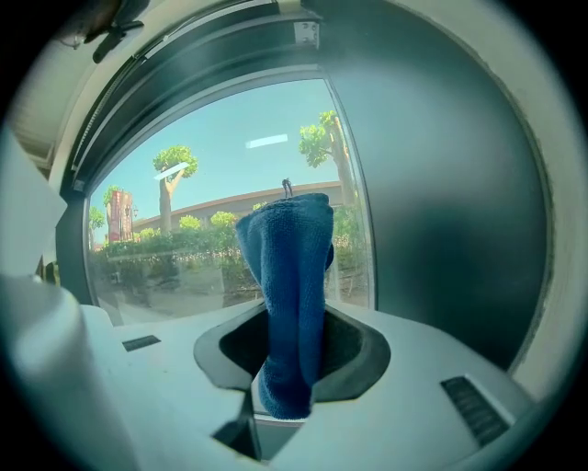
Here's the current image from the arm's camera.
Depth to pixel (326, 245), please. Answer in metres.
0.086 m.
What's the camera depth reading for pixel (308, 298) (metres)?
0.078 m.
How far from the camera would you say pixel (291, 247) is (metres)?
0.086 m.
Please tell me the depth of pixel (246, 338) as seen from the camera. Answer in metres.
0.063 m.
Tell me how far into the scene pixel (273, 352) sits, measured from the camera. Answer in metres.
0.079 m.
